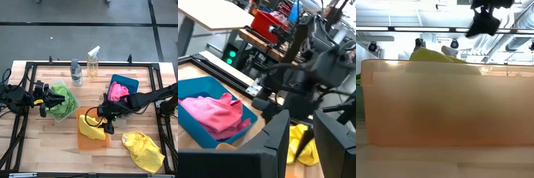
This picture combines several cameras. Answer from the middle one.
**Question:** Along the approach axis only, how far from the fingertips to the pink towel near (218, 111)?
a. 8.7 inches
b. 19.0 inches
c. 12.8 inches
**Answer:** c

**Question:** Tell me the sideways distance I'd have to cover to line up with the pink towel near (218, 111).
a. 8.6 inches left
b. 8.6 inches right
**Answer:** a

